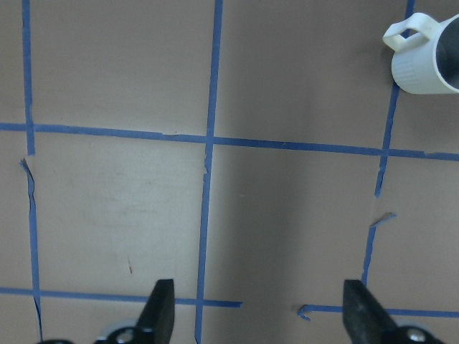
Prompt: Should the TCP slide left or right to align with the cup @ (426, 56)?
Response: right

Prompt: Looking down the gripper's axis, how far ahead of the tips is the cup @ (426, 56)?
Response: about 20.9 cm

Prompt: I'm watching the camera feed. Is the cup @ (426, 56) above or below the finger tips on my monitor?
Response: above

